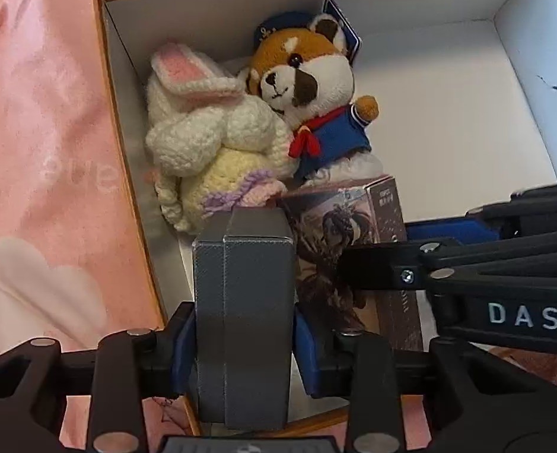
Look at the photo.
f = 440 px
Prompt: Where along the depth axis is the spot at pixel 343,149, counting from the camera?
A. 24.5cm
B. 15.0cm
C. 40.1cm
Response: A. 24.5cm

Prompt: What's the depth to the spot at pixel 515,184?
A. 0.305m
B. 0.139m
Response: A. 0.305m

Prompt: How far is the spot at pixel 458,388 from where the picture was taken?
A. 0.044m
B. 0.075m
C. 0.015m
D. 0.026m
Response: B. 0.075m

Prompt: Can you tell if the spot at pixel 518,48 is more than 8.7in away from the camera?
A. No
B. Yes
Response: B. Yes

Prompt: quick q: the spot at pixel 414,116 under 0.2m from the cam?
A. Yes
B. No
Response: B. No

